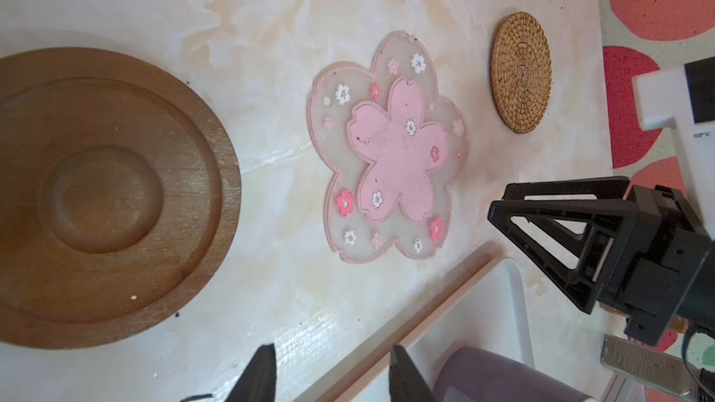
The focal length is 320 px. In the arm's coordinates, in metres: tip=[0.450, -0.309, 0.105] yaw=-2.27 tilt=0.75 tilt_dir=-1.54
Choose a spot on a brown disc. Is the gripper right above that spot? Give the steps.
Brown disc: at (65, 181)
Where the gripper would land: (235, 280)
Error right in the picture ~ -0.067 m
Error up in the picture ~ 0.049 m
Picture right, in the arm's axes = (cos(yaw), sin(yaw)) = (cos(-2.27), sin(-2.27)) = (-0.644, -0.765)
Picture up, in the arm's axes = (-sin(yaw), cos(yaw)) = (0.765, -0.644)
Move = error right * picture right + error up * picture up = -0.067 * (-0.644, -0.765) + 0.049 * (0.765, -0.644) = (0.081, 0.020) m
Goal = tip + move = (0.450, -0.309) + (0.081, 0.020) = (0.531, -0.289) m
Length of the move = sqrt(0.081**2 + 0.020**2) = 0.083 m
Lined up (within 0.02 m)? 0.083 >= 0.02, so no
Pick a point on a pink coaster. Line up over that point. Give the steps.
Pink coaster: at (388, 131)
Where the gripper would land: (235, 280)
Error right in the picture ~ 0.106 m
Error up in the picture ~ 0.079 m
Picture right, in the arm's axes = (cos(yaw), sin(yaw)) = (cos(-2.27), sin(-2.27)) = (-0.644, -0.765)
Picture up, in the arm's axes = (-sin(yaw), cos(yaw)) = (0.765, -0.644)
Move = error right * picture right + error up * picture up = 0.106 * (-0.644, -0.765) + 0.079 * (0.765, -0.644) = (-0.008, -0.132) m
Goal = tip + move = (0.450, -0.309) + (-0.008, -0.132) = (0.442, -0.441) m
Length of the move = sqrt((-0.008)**2 + (-0.132)**2) = 0.132 m
Already lined up (within 0.02 m)? 0.132 >= 0.02, so no
